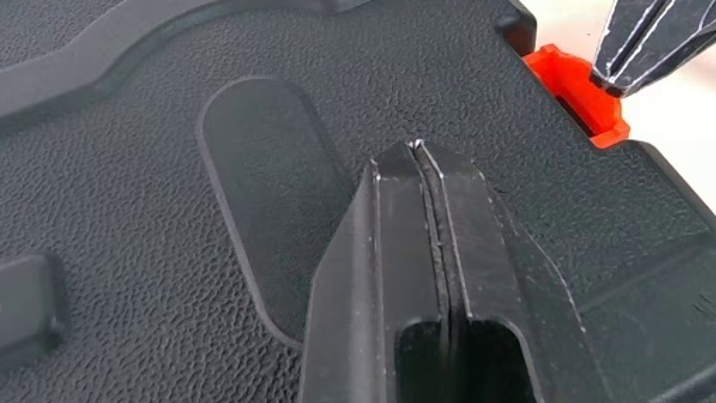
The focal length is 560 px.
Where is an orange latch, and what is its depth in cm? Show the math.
Pixel: (578, 88)
Edges: (542, 46), (623, 140)
Apparent size = sqrt((623 - 542)**2 + (140 - 46)**2) = 124 px
Actual size ~ 2.7 cm
Distance = focal length * actual size / apparent size = 560 * 2.7 / 124 = 12.2 cm
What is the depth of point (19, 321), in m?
0.091
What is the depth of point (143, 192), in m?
0.107
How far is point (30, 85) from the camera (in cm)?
11.9
